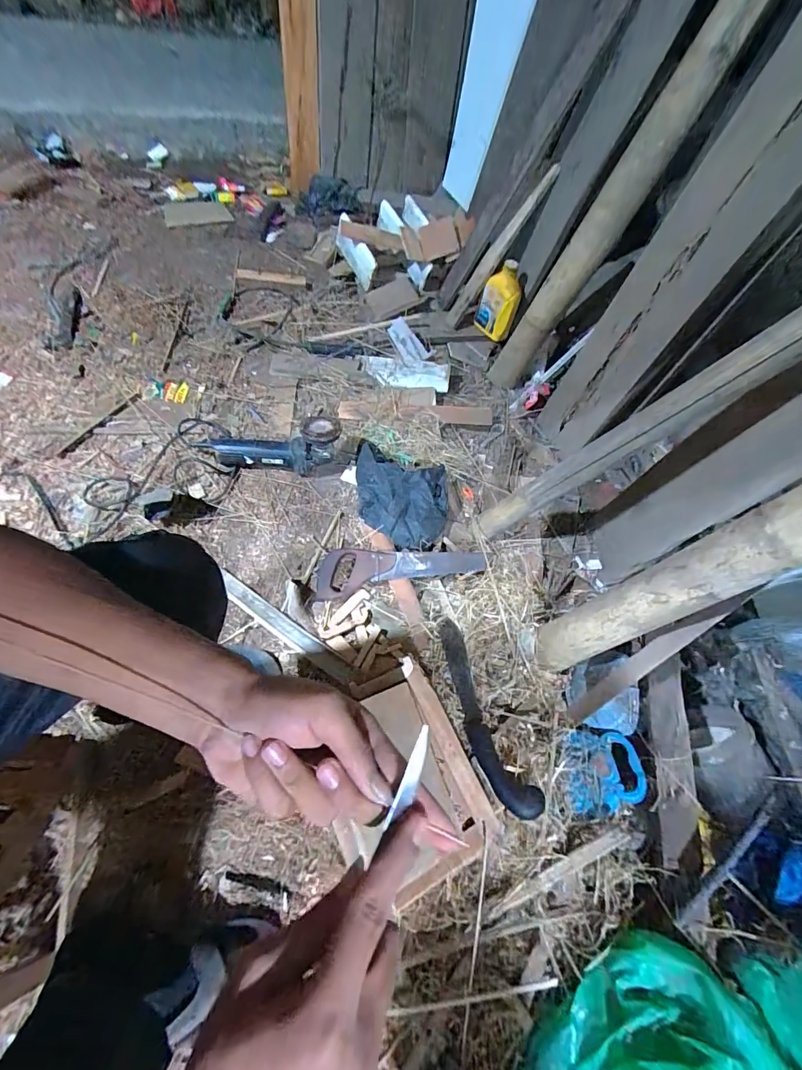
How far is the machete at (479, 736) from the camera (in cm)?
70.9
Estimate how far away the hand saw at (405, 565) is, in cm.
86.8
